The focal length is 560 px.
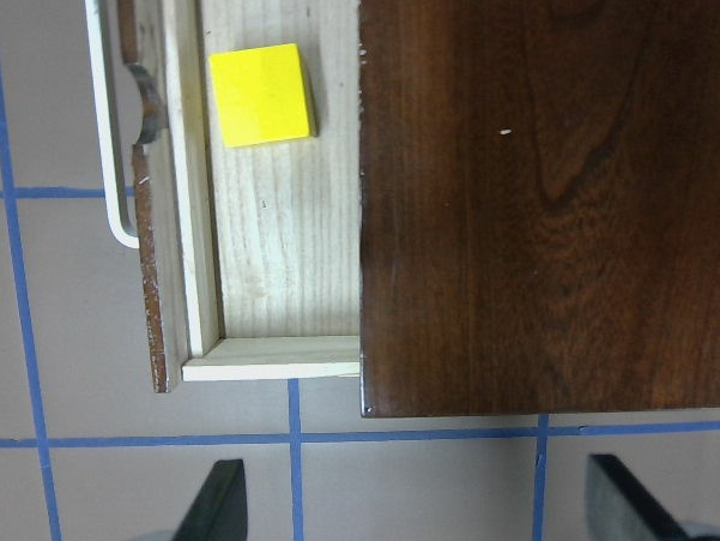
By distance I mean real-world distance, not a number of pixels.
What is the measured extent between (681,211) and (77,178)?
46.5cm

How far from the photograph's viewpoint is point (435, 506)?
55.7 cm

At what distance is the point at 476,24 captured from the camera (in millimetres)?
267

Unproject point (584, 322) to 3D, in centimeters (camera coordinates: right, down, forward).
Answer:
(12.1, 2.8, 29.8)

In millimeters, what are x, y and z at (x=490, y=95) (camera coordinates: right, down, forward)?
(65, -87, 274)

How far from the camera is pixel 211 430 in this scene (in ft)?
1.768

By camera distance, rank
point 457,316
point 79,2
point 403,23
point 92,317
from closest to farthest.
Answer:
point 403,23
point 457,316
point 79,2
point 92,317

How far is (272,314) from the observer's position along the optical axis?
386mm

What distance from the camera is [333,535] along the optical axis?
0.563 metres

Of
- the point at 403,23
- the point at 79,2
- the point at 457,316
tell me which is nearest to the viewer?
the point at 403,23

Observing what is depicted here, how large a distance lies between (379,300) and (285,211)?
11.3cm

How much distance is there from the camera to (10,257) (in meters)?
0.504

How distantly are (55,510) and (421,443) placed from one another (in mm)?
369

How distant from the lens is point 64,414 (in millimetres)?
535

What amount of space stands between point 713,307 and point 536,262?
102 millimetres

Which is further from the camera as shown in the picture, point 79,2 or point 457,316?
point 79,2

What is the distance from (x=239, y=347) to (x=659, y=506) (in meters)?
0.294

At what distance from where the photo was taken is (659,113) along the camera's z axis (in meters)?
0.277

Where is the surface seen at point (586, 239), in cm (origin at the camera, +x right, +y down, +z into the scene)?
(11.9, -1.6, 28.9)

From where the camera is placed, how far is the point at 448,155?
0.279 meters

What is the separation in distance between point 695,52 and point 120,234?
0.333 metres

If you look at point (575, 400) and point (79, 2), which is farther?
point (79, 2)

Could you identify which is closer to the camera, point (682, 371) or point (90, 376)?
point (682, 371)
